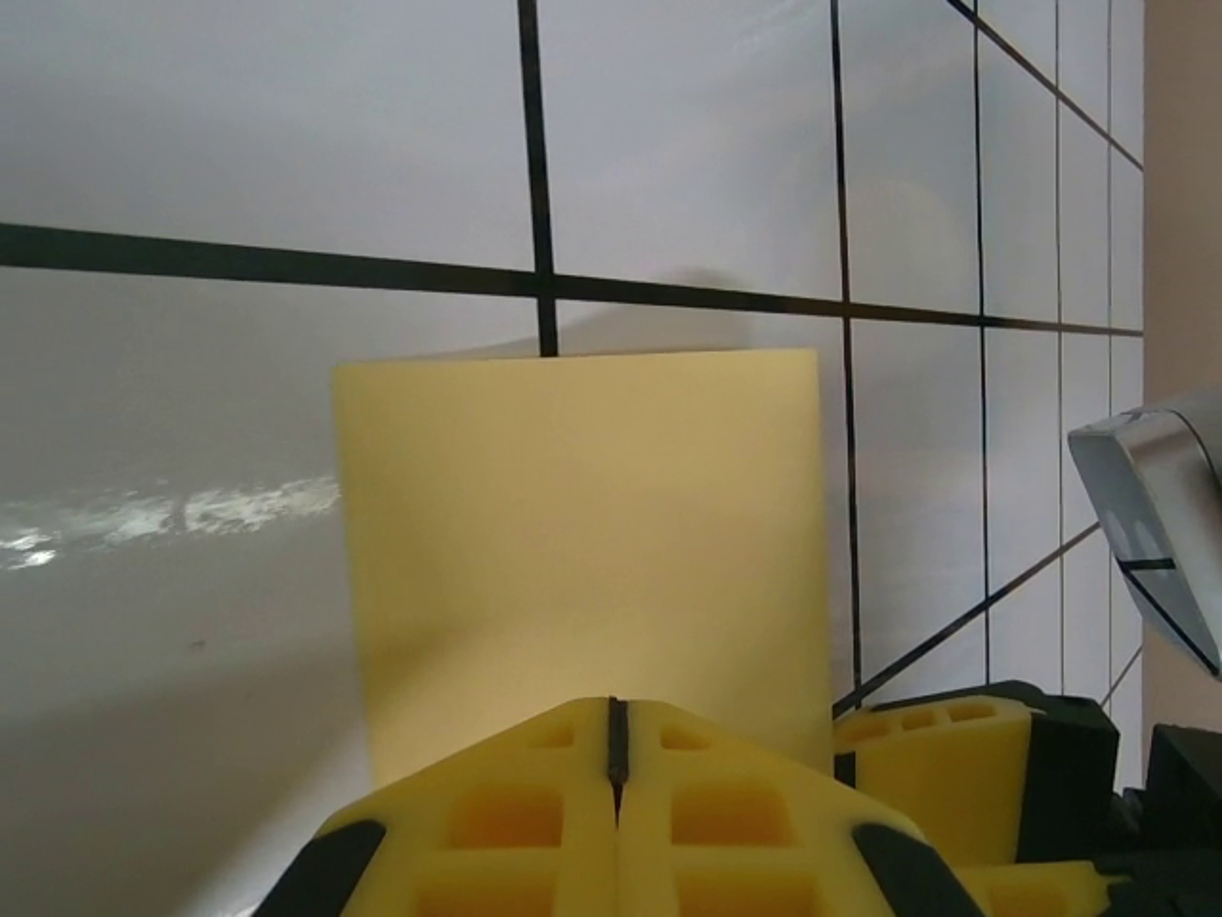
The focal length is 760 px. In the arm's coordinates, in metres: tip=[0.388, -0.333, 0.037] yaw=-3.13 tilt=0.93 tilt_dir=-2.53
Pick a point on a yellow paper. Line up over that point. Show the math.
Yellow paper: pixel (579, 526)
Spot straight below the gripper: (487, 695)
Error right in the picture ≈ 0.017 m
Error up in the picture ≈ 0.024 m
Picture right, in the arm's axes = (cos(yaw), sin(yaw)) = (cos(-3.13), sin(-3.13)) = (-1.000, -0.012)
Picture up, in the arm's axes = (-sin(yaw), cos(yaw)) = (0.012, -1.000)
Move = error right * picture right + error up * picture up = 0.017 * (-1.000, -0.012) + 0.024 * (0.012, -1.000) = (-0.017, -0.024) m
Goal = tip + move = (0.388, -0.333) + (-0.017, -0.024) = (0.371, -0.357) m
Distance to move = sqrt((-0.017)^2 + (-0.024)^2) = 0.029 m
Lined up already (within 0.02 m)? 0.029 >= 0.02, so no
